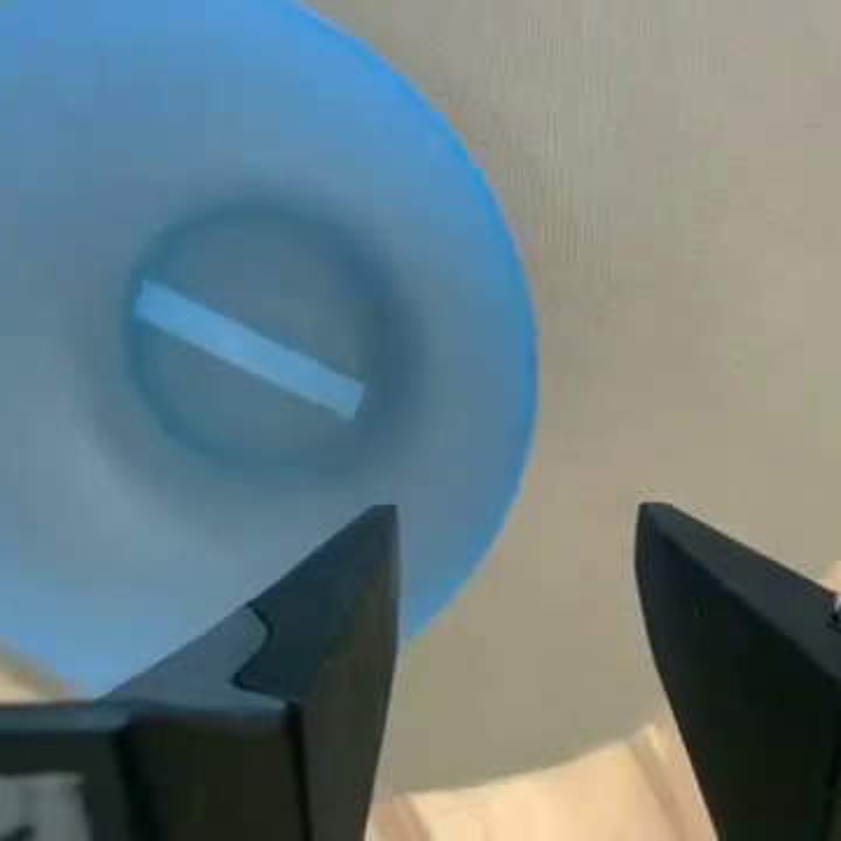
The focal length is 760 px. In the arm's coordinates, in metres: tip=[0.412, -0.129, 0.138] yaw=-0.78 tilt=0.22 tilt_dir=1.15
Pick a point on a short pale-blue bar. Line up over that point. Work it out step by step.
Short pale-blue bar: pixel (246, 351)
Going straight down, the gripper lands at: (531, 424)
Error right in the image ≈ -0.091 m
Error up in the image ≈ 0.018 m
Image right, in the arm's axes = (cos(yaw), sin(yaw)) = (cos(-0.78), sin(-0.78)) = (0.711, -0.703)
Image up, in the arm's axes = (-sin(yaw), cos(yaw)) = (0.703, 0.711)
Move = error right × image right + error up × image up = -0.091 × (0.711, -0.703) + 0.018 × (0.703, 0.711) = (-0.052, 0.077) m
Target = tip + move = (0.412, -0.129) + (-0.052, 0.077) = (0.360, -0.052) m
Length of the move = √((-0.052)² + 0.077²) = 0.093 m
Lined up before moving (within 0.02 m)? 0.093 ≥ 0.02, so no
